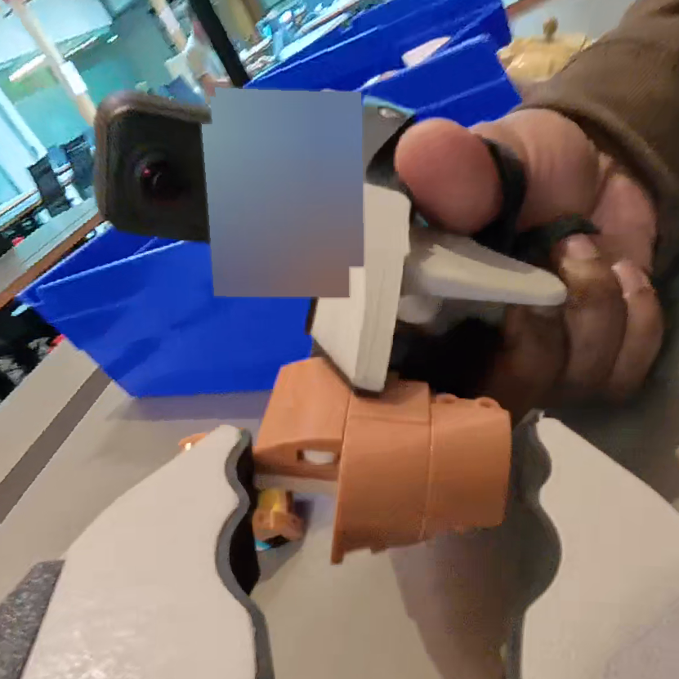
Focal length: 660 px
* **est. distance pixel (423, 444) to pixel (514, 294) (inches):** 2.2
* **pixel (109, 531) depth (inches):** 3.8
* **pixel (493, 539) → pixel (567, 444) length (inches):** 4.7
